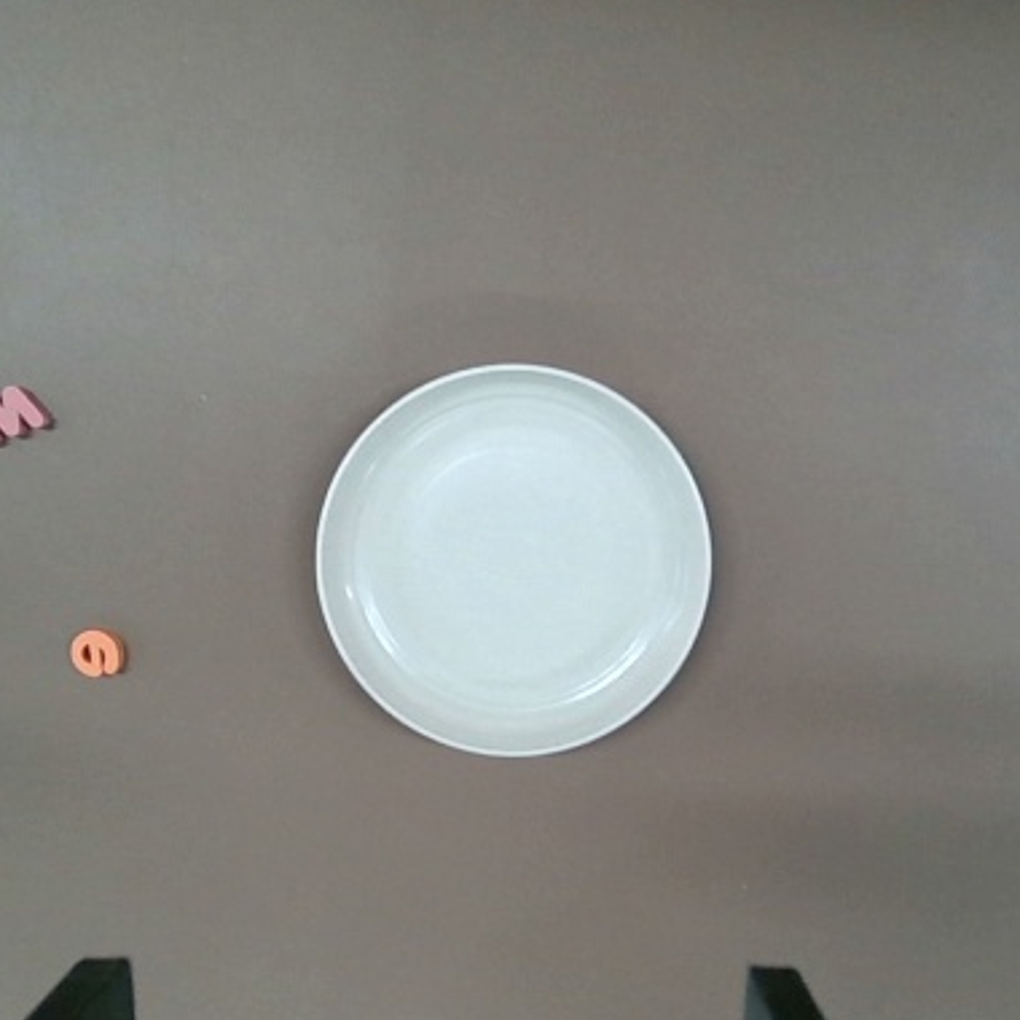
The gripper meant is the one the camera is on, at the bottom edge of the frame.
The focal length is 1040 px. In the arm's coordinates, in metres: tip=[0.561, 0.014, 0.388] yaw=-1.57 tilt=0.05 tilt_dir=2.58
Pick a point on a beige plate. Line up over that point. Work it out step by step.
Beige plate: pixel (516, 559)
Going straight down, the gripper lands at: (508, 607)
Error right in the picture: about 0.005 m
Error up in the picture: about 0.025 m
Picture right, in the arm's axes = (cos(yaw), sin(yaw)) = (cos(-1.57), sin(-1.57)) = (0.001, -1.000)
Picture up, in the arm's axes = (-sin(yaw), cos(yaw)) = (1.000, 0.001)
Move = error right * picture right + error up * picture up = 0.005 * (0.001, -1.000) + 0.025 * (1.000, 0.001) = (0.025, -0.005) m
Goal = tip + move = (0.561, 0.014) + (0.025, -0.005) = (0.586, 0.009) m
Length of the move = sqrt(0.025^2 + (-0.005)^2) = 0.025 m
Already lined up (within 0.02 m)? 0.025 >= 0.02, so no
